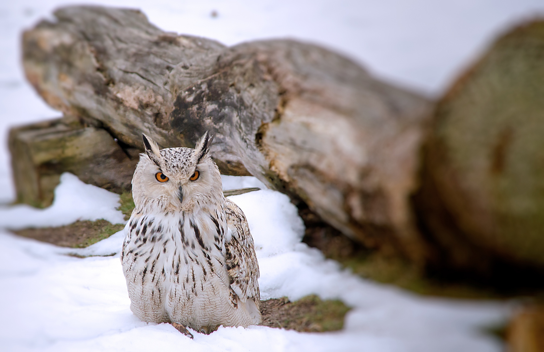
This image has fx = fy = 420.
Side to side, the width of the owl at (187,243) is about 0.4 m.
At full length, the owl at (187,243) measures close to 0.6 m.
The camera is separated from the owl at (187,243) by 1.3 m.
